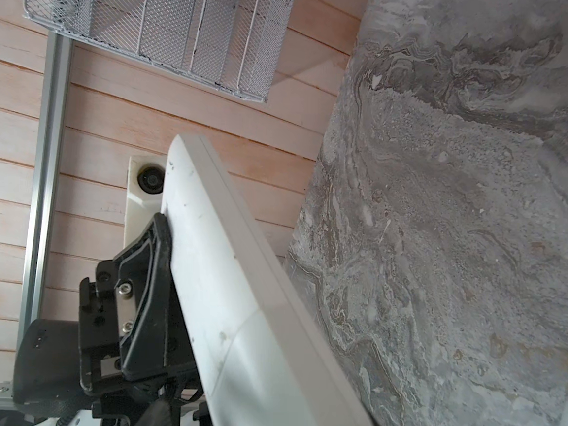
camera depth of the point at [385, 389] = 34 cm.
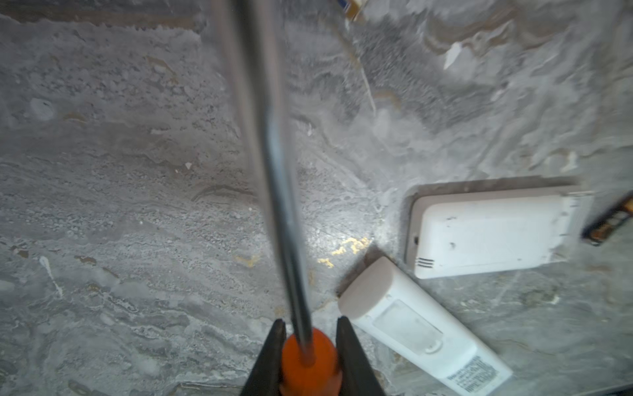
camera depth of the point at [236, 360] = 18 cm.
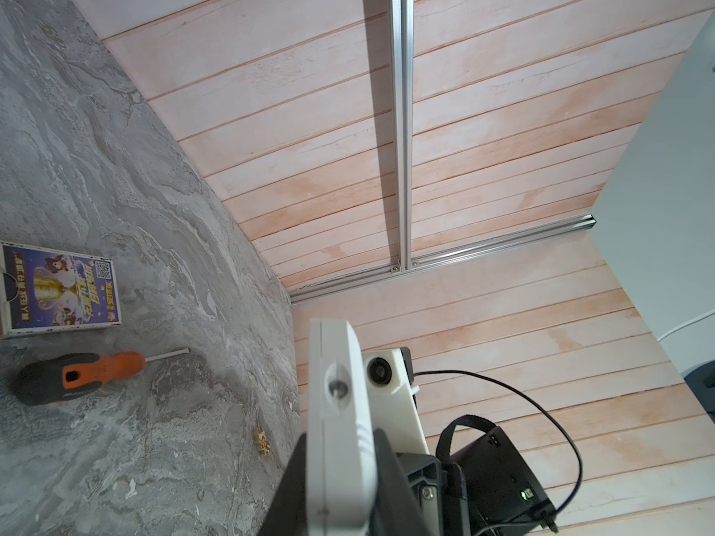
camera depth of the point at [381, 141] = 62 cm.
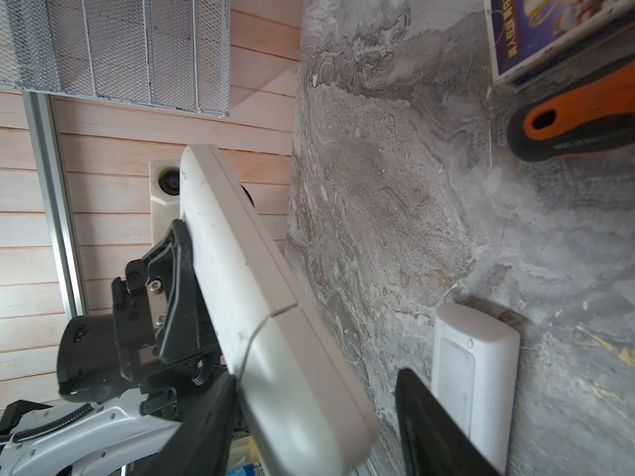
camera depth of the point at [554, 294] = 14 cm.
